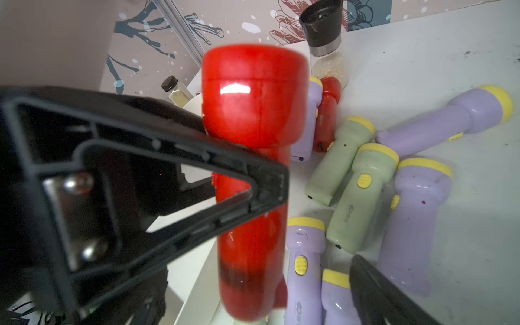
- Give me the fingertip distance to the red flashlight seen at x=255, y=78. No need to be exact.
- 8 centimeters
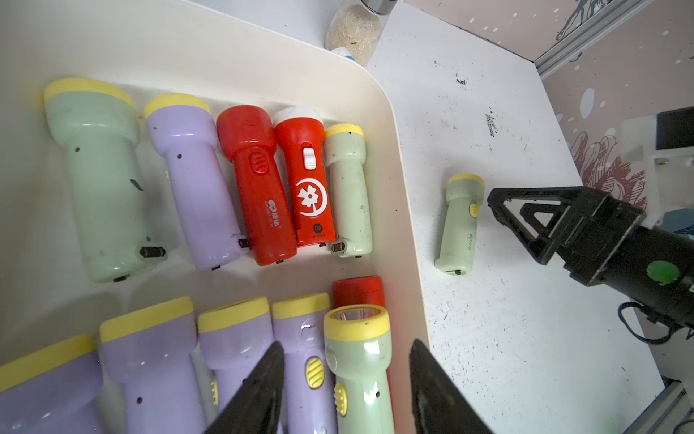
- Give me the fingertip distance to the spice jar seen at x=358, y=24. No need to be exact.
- 31 centimeters
